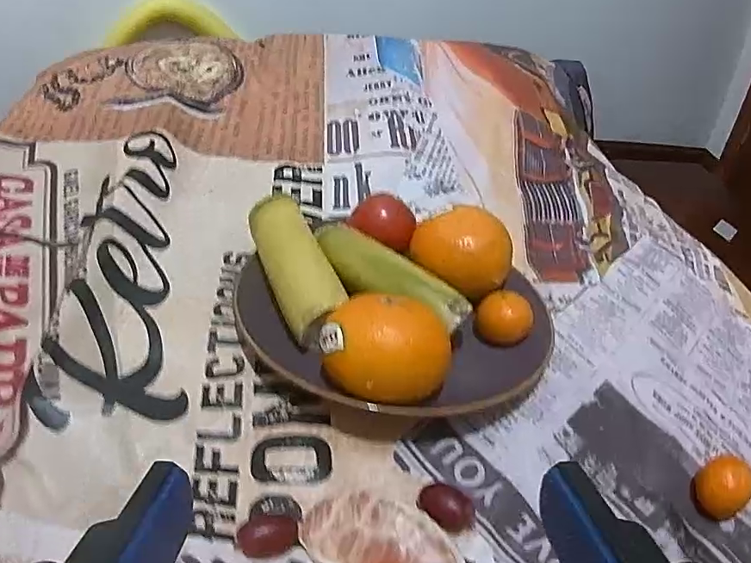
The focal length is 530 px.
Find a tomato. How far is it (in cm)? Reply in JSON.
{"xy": [381, 219], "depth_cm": 34.5}
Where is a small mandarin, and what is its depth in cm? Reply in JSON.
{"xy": [505, 318], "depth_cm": 30.6}
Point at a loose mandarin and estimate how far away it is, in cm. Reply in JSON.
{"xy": [724, 485], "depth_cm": 23.7}
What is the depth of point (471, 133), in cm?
48.3
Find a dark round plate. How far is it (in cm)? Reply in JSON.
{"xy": [509, 368], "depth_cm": 29.4}
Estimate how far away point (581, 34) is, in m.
1.385
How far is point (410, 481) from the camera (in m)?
0.253
